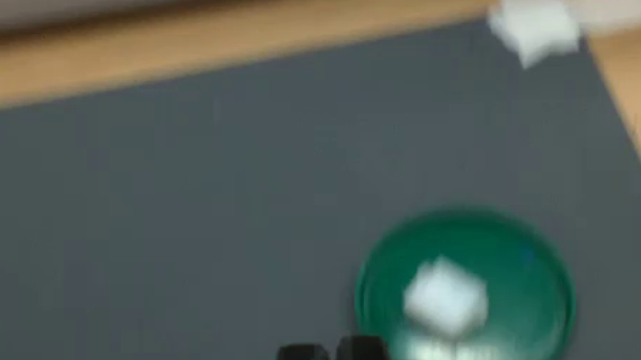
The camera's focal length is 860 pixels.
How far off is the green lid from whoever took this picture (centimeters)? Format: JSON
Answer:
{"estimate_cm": 34.3}
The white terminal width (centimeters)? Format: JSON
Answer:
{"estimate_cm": 3.2}
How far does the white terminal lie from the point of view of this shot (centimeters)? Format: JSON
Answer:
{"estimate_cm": 33.7}
